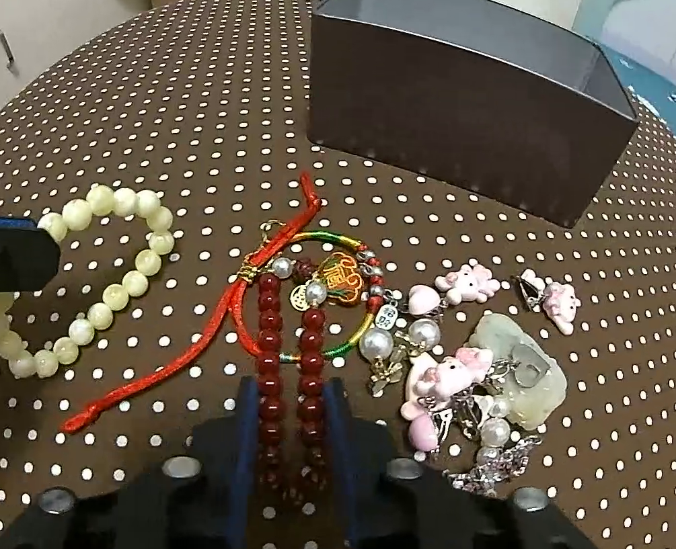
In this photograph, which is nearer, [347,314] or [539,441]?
[539,441]

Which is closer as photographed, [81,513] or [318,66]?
[81,513]

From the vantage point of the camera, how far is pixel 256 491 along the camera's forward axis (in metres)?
0.110

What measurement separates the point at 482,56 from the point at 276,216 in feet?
0.346

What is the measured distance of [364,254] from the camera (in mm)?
158

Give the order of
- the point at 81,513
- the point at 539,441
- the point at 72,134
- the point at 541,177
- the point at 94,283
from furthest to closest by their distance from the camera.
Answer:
the point at 72,134 → the point at 541,177 → the point at 94,283 → the point at 539,441 → the point at 81,513

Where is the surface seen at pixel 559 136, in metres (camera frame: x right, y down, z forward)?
(0.093, -0.056, 0.147)

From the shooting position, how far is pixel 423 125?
0.553 feet

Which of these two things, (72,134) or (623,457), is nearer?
(623,457)

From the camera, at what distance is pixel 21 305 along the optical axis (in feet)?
0.434

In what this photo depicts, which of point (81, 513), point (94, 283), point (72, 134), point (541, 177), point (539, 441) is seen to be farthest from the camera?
point (72, 134)

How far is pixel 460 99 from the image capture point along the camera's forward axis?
0.152 m

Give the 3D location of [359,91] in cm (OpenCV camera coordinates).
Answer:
(1.1, -7.8, 16.4)

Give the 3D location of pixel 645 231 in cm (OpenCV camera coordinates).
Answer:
(18.1, -2.6, 19.3)

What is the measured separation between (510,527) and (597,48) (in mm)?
241

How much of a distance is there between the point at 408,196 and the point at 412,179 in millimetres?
12

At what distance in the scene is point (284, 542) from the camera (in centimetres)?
10.2

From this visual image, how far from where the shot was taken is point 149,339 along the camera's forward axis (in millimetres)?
133

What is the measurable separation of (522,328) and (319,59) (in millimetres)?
135

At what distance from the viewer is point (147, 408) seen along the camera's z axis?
0.119 metres

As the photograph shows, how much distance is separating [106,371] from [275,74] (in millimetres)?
198

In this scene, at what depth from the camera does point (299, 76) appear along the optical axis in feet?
0.769

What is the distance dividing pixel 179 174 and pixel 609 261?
21.3 cm
